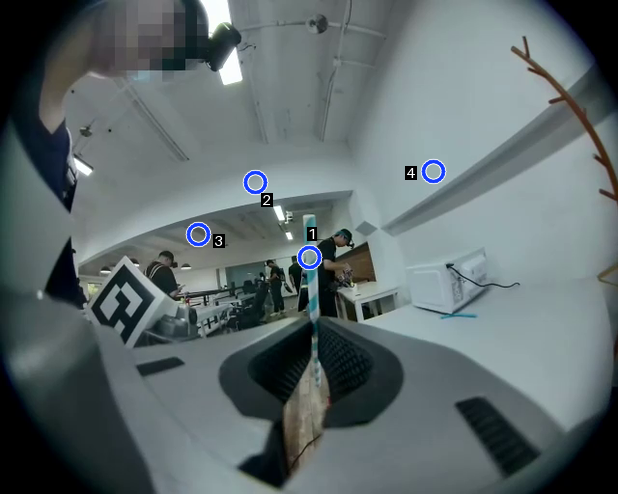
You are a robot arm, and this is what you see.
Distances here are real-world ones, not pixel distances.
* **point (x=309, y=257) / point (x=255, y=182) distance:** 2.2 meters
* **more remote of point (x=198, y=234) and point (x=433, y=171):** point (x=198, y=234)
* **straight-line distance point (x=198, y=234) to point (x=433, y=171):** 6.4 meters
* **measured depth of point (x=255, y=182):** 1.9 meters
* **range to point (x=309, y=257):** 0.1 meters
